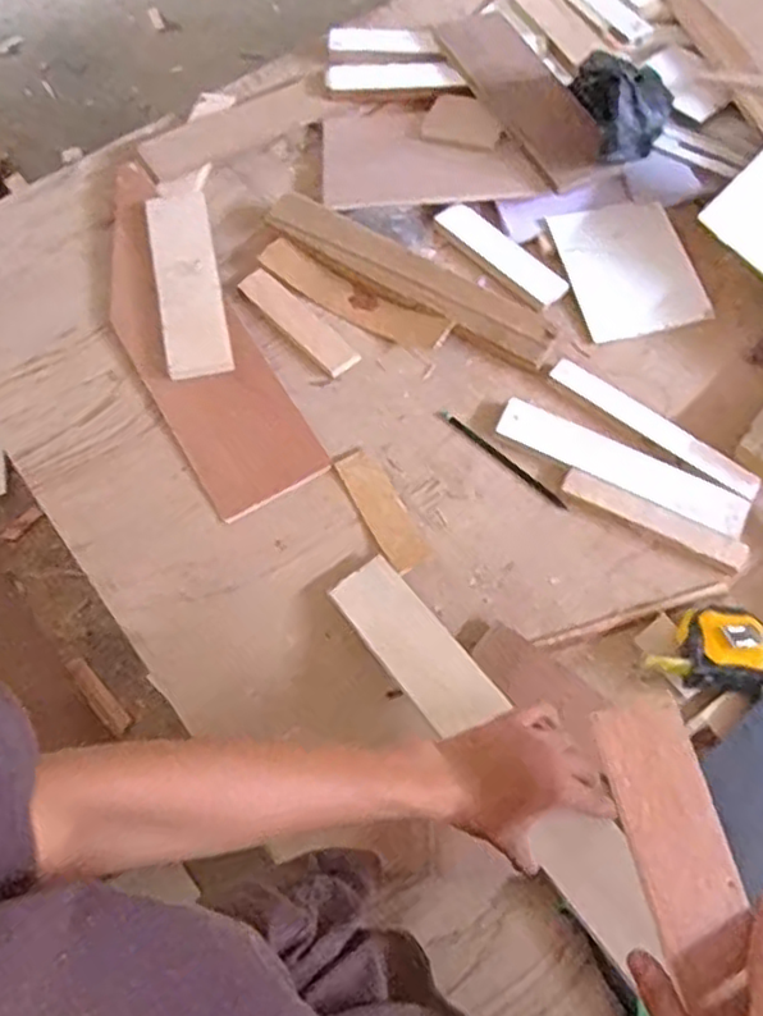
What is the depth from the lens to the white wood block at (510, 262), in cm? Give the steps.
Edge pixels: (440, 211), (558, 302)
True size parallel to the image plane ≈ 17.9 cm
Size in the image = sqrt((558 - 440)^2 + (302 - 211)^2) = 149 px
Focal length ≈ 780 px
Distance from the camera = focal length * true size / size in the image = 780 * 17.9 / 149 = 93.7 cm
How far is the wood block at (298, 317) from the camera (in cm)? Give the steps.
Edge pixels: (246, 276), (351, 369)
True size parallel to the image plane ≈ 16.2 cm
Size in the image = sqrt((351 - 246)^2 + (369 - 276)^2) = 140 px
Distance from the camera = focal length * true size / size in the image = 780 * 16.2 / 140 = 90.3 cm
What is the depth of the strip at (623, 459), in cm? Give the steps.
Edge pixels: (501, 413), (746, 521)
True size parallel to the image plane ≈ 28.0 cm
Size in the image = sqrt((746 - 501)^2 + (521 - 413)^2) = 268 px
Distance from the camera = focal length * true size / size in the image = 780 * 28.0 / 268 = 81.5 cm
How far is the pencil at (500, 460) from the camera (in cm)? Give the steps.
Edge pixels: (441, 412), (567, 509)
True size parallel to the image plane ≈ 17.3 cm
Size in the image = sqrt((567 - 441)^2 + (509 - 412)^2) = 159 px
Distance from the camera = focal length * true size / size in the image = 780 * 17.3 / 159 = 84.9 cm
